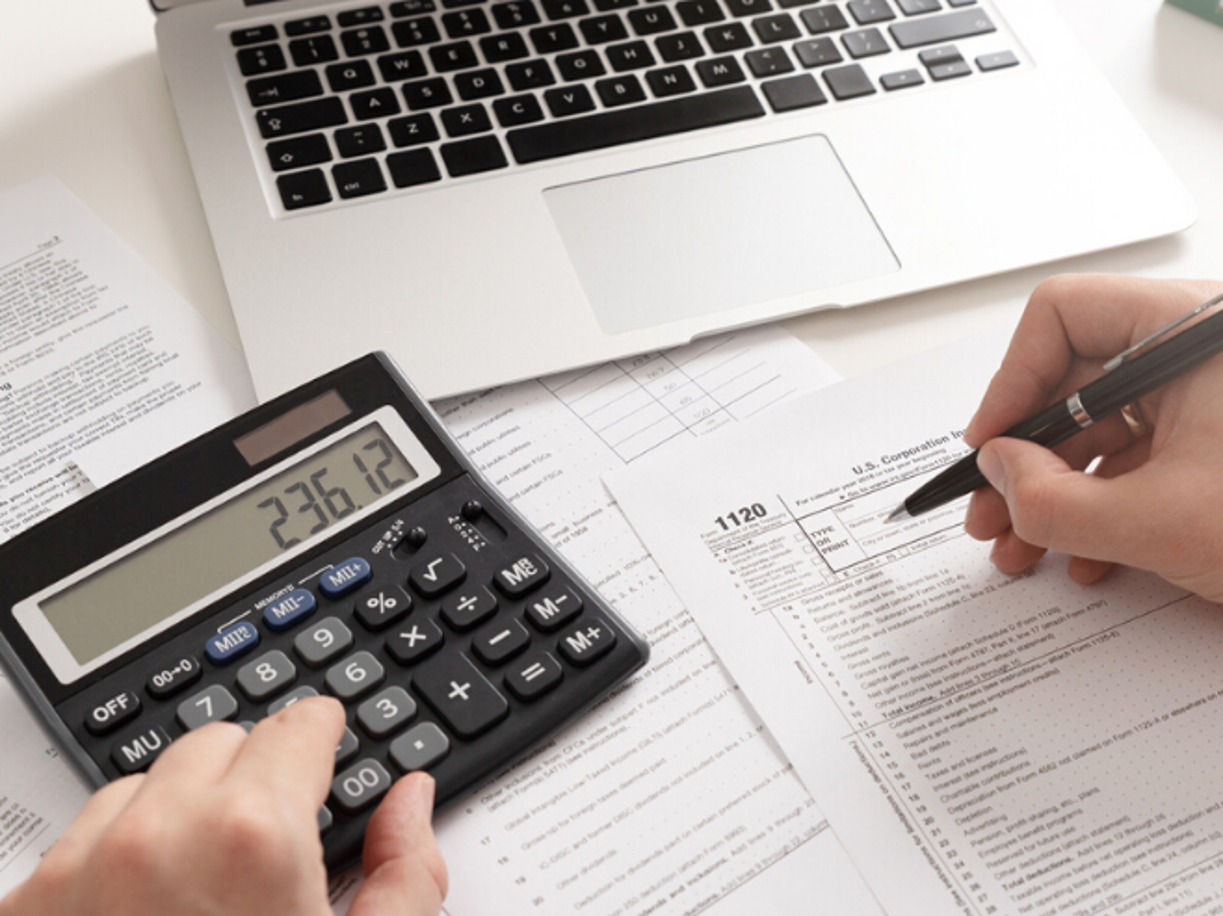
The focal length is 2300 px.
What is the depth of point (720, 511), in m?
0.688
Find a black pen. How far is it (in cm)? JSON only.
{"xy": [1112, 389], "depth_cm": 65.9}
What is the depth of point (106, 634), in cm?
63.8
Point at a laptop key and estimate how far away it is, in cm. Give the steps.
Location: (634, 125)
Opposite edges: (512, 147), (759, 101)
Size in pixels = √((759 - 512)² + (147 - 101)²) = 251 px
Real size ≈ 8.7 cm
Distance = focal length × real size / size in pixels = 2300 × 8.7 / 251 = 79.7 cm
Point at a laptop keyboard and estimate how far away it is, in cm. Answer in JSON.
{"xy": [608, 58], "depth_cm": 82.5}
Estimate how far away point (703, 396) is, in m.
0.727
